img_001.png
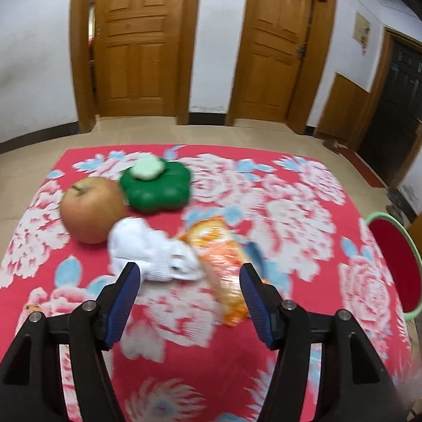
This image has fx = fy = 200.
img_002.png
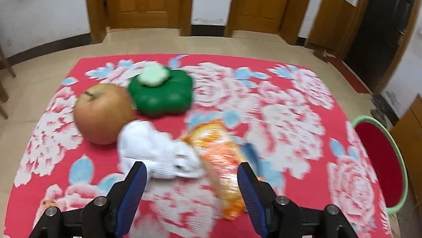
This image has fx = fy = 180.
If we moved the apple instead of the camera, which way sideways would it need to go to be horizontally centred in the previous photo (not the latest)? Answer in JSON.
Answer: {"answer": "right"}
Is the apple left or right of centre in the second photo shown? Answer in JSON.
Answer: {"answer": "left"}
